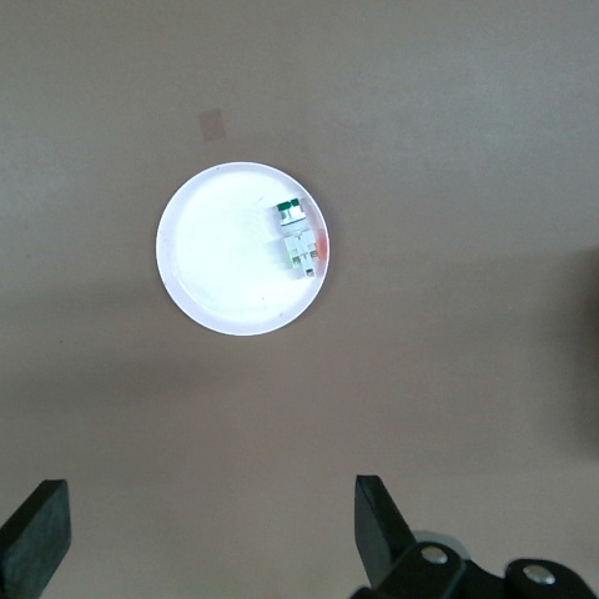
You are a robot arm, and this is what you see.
1. What's the depth of the plate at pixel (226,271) in this frame?
1. 53.4 cm
2. 111.4 cm
3. 77.2 cm
1.
2. Does the hand have to go higher or lower in its camera image to point at the plate?
1. down
2. up
2.
